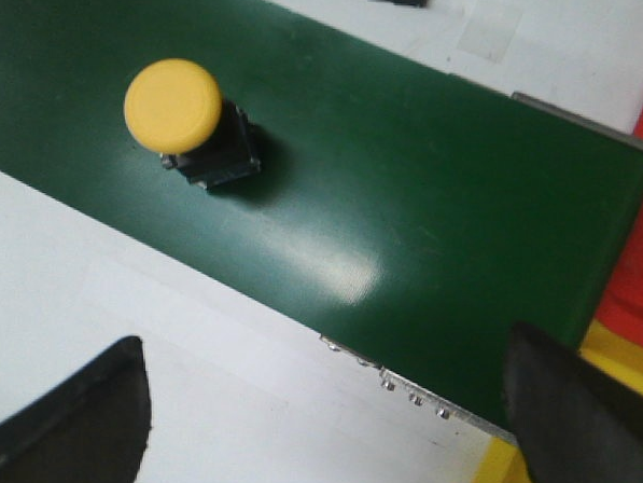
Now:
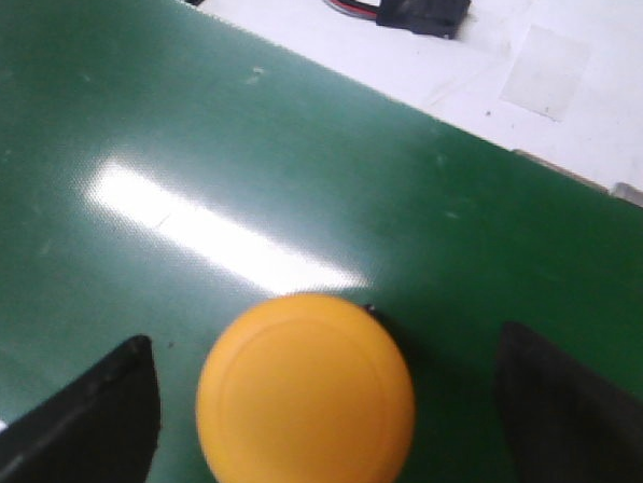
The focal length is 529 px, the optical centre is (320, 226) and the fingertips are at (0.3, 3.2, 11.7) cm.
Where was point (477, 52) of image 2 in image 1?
[440, 15]
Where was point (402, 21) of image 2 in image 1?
out of view
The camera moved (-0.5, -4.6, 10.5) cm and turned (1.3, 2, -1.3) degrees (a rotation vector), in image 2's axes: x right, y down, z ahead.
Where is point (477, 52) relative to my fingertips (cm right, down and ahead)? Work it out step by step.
In image 1: (440, 15)
Lens distortion: small
With the camera's turn undone = (440, 15) rotated by (-1.3, -2, 1.3) degrees = (424, 33)
Disparity in x = 424 - 477 = -53 px
Pixels from centre = 424 - 320 = 104 px
Depth = (focal length * move right - pixels from centre * move ahead) / disparity = (529 * (-0.5) - 104 * 10.5) / (-53) = (-264.5 - 1092) / (-53) = -1356.5 / (-53) = 25.6 cm
Right of the camera = (x - centre x) * depth / focal length = (477 - 320) * 25.6 / 529 = 7.6 cm
Down from the camera = (y - centre y) * depth / focal length = (52 - 226) * 25.6 / 529 = -8.4 cm
From the fingertips = (right, down, depth) - fingertips = (7.6, -8.4, 25.6) - (0.3, 3.2, 11.7) = (7.3, -11.6, 13.9) cm
Between the fingers? no
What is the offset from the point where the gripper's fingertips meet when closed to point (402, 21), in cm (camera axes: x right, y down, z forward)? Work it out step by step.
In image 1: out of view, so can't triangulate
Estimated depth ~ 25.1 cm
Right of the camera ~ 3.8 cm
Down from the camera ~ -9.6 cm
From the fingertips = (right, down, depth) - fingertips = (3.8, -9.6, 25.1) - (0.3, 3.2, 11.7) = (3.5, -12.8, 13.4) cm
Between the fingers? no
